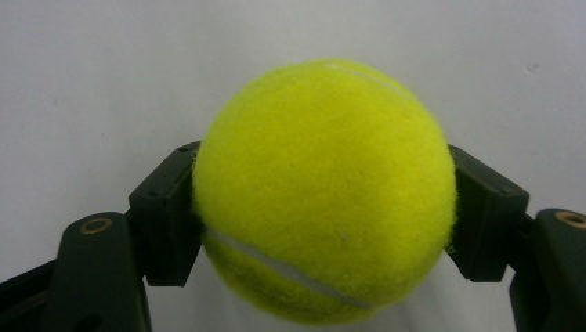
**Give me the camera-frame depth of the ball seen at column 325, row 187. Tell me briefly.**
6.5 cm.

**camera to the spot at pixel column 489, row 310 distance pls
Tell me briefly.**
About 11.1 cm.

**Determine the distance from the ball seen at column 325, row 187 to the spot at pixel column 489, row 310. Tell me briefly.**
Around 9.4 cm, point to point.

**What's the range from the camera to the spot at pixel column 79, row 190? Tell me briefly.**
13.1 cm, roughly.

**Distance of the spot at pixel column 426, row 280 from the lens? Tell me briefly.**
Estimated at 11.4 cm.

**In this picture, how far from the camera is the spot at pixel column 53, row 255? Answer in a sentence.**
I'd estimate 12.7 cm.

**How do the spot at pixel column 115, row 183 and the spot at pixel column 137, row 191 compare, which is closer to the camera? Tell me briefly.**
Closer: the spot at pixel column 137, row 191

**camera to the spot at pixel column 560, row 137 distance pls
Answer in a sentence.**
That's 11.7 cm.

